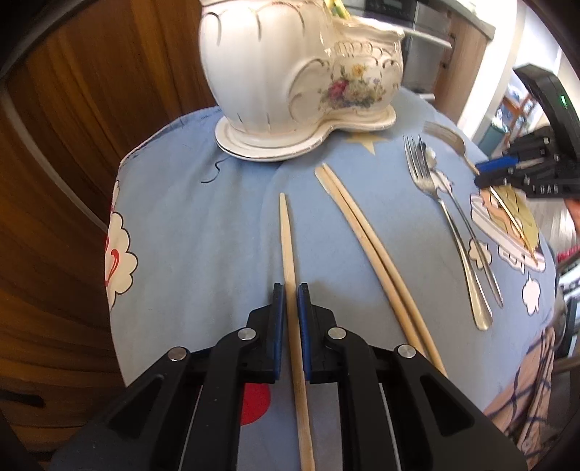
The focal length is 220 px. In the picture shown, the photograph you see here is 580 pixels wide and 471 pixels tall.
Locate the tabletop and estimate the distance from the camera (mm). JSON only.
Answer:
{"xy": [203, 236], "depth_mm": 143}

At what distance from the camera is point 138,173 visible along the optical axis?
168 mm

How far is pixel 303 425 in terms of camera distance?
88mm

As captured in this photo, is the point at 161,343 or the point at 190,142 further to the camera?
the point at 190,142

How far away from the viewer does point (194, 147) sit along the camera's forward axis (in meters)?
0.183

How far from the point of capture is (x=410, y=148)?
0.602 feet

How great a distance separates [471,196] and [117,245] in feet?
1.066

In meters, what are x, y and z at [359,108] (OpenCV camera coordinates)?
(0.062, -0.111, 0.162)

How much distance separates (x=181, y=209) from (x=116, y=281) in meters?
0.077

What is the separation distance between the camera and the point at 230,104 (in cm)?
12.8

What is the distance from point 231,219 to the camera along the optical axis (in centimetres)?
15.0

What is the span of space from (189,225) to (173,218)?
0.016 m

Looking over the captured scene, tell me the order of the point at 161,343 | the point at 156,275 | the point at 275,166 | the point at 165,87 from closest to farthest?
the point at 161,343 → the point at 156,275 → the point at 275,166 → the point at 165,87

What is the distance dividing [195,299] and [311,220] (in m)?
0.092

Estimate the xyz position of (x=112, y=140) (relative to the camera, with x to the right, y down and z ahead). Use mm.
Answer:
(-306, -170, 274)

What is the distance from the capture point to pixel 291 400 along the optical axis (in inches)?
3.83

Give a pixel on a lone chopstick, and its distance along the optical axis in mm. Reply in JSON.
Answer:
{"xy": [288, 238], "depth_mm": 141}

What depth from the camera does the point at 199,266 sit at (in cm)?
13.3

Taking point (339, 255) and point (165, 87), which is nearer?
point (339, 255)
